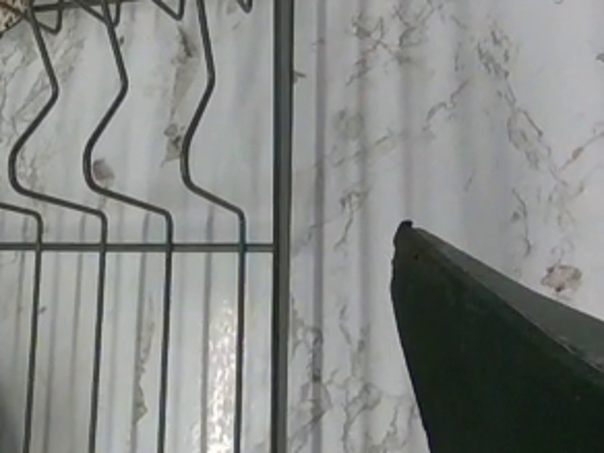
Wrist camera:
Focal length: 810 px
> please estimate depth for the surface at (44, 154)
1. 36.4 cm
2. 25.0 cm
1.
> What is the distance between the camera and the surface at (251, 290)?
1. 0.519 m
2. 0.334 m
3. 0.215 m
2.
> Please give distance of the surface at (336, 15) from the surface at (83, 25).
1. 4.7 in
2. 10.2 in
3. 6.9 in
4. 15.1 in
1.
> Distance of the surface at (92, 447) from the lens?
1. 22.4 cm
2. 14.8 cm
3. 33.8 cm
3.
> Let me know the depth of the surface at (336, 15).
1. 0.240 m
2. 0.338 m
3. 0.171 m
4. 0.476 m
2.
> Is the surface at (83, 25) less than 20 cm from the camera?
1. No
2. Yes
1.
